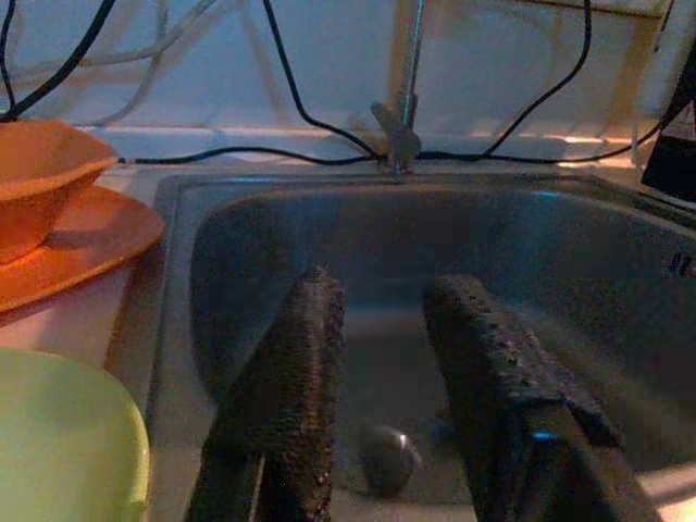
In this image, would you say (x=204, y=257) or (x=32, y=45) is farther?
(x=32, y=45)

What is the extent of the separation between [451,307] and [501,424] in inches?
1.09

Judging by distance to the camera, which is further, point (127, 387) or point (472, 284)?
point (127, 387)

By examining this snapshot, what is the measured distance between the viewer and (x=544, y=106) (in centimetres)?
55.5

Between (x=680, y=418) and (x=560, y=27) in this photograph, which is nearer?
(x=680, y=418)

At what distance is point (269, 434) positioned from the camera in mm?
58

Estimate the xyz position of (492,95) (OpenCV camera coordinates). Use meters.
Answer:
(0.171, -0.201, 0.530)

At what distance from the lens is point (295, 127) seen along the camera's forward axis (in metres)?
0.489

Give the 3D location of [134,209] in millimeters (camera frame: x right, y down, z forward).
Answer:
(-156, -38, 316)

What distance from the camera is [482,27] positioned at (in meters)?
0.487

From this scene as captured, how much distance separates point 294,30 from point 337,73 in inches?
2.39

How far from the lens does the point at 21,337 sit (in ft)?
0.649

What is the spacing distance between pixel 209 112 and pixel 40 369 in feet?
1.168

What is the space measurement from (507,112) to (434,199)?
0.200 m

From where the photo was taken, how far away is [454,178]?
468mm

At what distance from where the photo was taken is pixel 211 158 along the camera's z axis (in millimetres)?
468

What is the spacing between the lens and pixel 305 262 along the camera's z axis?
41.3cm

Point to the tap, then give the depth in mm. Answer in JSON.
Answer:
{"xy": [401, 143], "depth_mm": 438}
